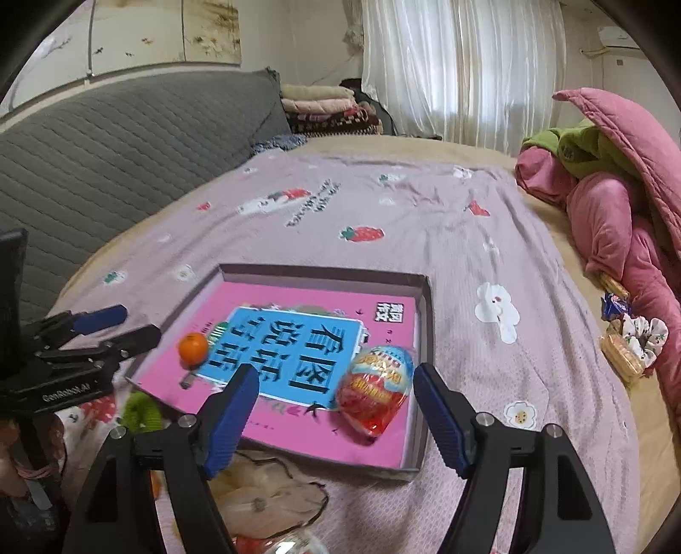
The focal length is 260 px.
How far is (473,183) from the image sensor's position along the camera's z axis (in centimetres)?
62.0

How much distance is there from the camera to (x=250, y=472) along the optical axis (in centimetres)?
14.4

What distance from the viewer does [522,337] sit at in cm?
24.9

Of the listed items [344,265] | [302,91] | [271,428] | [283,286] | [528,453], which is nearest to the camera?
[528,453]

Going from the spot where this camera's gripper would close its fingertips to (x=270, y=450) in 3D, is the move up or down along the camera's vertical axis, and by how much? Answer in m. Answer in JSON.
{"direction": "down", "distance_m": 0.075}

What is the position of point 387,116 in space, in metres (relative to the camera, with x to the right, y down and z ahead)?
(0.463, -1.703, 1.996)

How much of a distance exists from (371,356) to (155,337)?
166 mm

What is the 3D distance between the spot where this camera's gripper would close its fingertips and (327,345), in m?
0.14

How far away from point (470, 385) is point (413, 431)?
0.07 metres

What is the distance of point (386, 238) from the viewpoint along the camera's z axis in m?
0.44

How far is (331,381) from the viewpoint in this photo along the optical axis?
0.23m

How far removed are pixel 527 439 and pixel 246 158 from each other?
1.46 meters

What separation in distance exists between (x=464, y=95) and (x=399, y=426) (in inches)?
110.11

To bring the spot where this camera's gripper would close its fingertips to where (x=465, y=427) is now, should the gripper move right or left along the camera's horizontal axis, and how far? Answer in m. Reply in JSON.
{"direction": "right", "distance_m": 0.040}

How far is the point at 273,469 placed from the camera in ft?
0.51

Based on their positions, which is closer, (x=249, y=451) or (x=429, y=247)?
(x=249, y=451)

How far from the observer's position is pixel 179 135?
2.475 ft

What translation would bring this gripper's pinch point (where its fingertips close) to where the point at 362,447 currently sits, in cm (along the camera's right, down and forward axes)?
(1.8, 7.9, 5.1)

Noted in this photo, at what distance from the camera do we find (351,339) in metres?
0.27

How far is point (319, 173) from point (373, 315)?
1.941 feet

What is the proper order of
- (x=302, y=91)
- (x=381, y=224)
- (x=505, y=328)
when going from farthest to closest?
(x=302, y=91) → (x=381, y=224) → (x=505, y=328)

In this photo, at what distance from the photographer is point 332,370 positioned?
9.65 inches

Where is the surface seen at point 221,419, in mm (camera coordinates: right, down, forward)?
(-39, 40, 74)

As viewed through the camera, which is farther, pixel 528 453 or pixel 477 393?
pixel 477 393

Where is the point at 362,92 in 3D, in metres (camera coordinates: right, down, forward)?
(0.231, -1.926, 1.884)

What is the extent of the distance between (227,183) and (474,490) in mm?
916

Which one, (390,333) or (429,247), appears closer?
(390,333)
